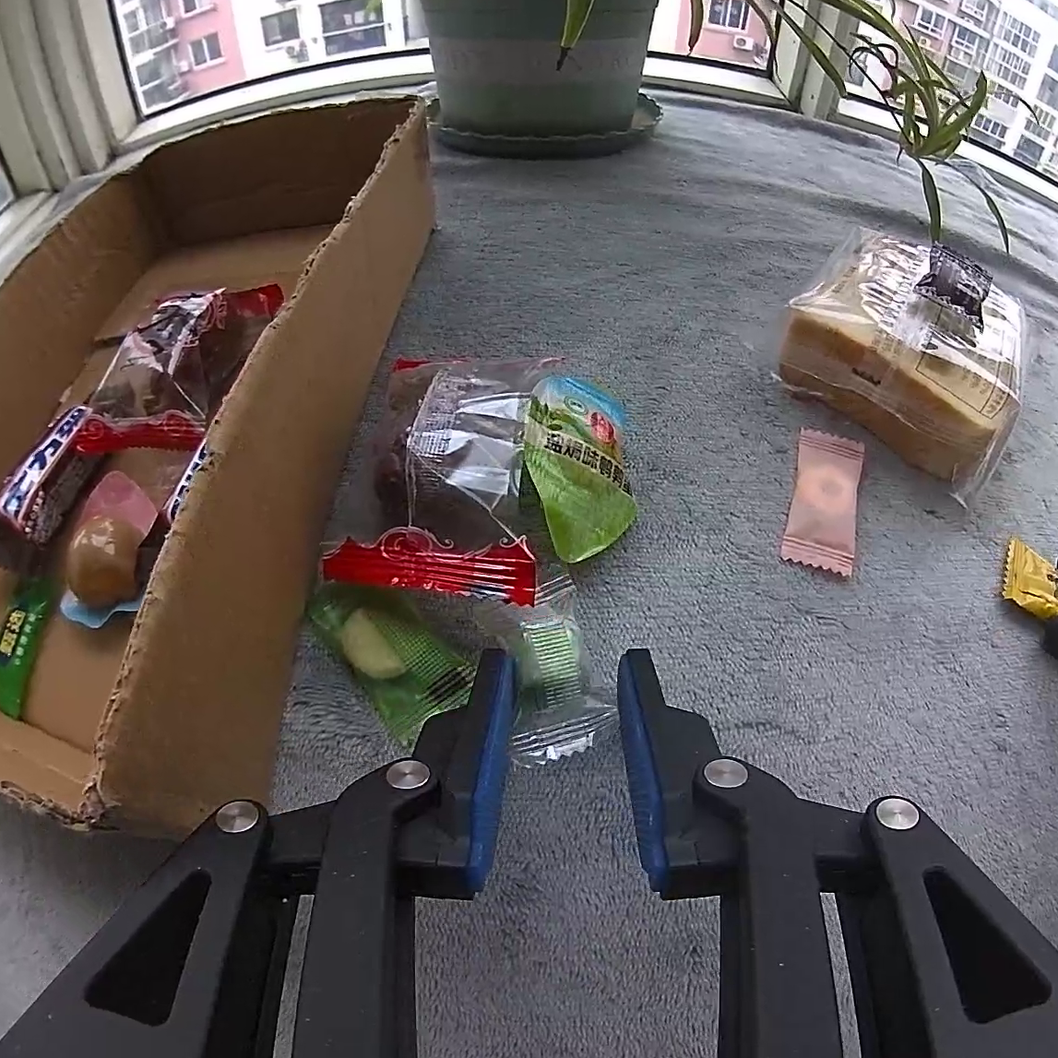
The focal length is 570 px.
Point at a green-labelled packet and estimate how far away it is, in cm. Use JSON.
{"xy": [574, 424], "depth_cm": 13.9}
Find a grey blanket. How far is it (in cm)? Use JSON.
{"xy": [917, 671], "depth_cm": 13.0}
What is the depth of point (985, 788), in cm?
11.1
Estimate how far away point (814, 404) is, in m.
0.178
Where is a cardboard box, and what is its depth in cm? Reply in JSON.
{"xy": [153, 716], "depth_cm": 6.5}
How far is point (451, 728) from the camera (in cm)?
8.8
